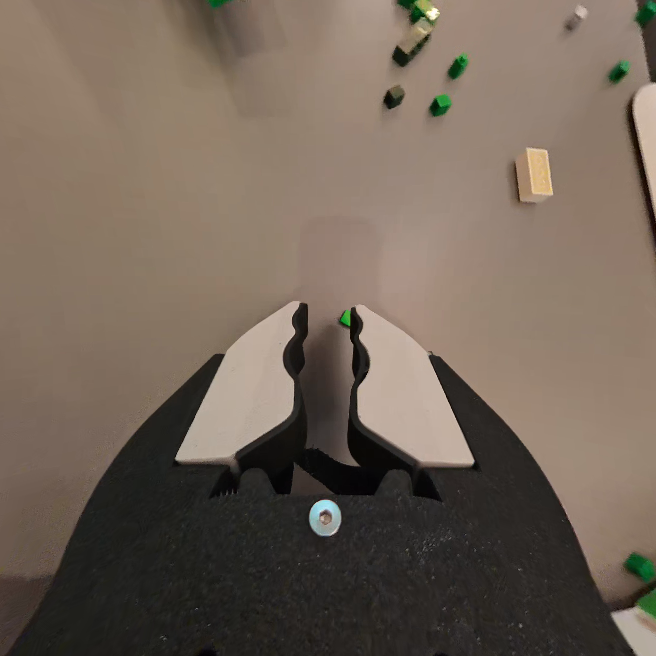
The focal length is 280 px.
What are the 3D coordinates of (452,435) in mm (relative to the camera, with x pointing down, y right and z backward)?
(27, 31, -68)

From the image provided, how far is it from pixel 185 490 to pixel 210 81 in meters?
0.212

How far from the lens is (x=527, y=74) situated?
0.207 m

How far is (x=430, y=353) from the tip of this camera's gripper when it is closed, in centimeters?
7.2

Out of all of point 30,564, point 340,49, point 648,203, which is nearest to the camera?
point 30,564

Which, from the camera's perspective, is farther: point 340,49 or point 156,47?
point 340,49

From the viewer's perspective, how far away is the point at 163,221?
0.490 ft

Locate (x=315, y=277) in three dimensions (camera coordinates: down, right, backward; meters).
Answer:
(-0.029, -0.007, -0.161)

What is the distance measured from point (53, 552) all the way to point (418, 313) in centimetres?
21.7

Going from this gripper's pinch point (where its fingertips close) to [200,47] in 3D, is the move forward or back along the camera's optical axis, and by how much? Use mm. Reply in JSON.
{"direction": "forward", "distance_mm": 20}

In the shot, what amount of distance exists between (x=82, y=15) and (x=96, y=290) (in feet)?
0.514

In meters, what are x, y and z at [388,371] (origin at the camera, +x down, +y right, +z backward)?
(0.014, 0.019, -0.088)

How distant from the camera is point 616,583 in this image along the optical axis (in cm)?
17.4

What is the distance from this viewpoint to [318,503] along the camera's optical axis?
0.051m

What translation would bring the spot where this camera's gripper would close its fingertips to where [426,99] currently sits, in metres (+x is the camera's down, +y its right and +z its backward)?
(-0.146, 0.067, -0.045)

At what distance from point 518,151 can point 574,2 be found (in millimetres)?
154

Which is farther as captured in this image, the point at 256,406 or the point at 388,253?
the point at 388,253

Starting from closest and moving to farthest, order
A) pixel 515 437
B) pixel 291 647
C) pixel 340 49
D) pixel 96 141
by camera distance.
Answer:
1. pixel 291 647
2. pixel 515 437
3. pixel 96 141
4. pixel 340 49

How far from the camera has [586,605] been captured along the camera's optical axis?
0.043m

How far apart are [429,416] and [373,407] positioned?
0.048ft

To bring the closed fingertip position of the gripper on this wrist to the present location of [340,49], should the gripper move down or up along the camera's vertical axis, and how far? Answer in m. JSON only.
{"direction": "up", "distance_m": 0.173}

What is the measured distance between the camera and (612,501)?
0.179 meters

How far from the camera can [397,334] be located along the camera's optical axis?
105 millimetres

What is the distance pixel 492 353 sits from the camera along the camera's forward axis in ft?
0.577

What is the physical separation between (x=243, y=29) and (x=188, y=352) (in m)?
0.199

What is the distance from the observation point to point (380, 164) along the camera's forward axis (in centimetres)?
17.6

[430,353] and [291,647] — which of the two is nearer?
[291,647]
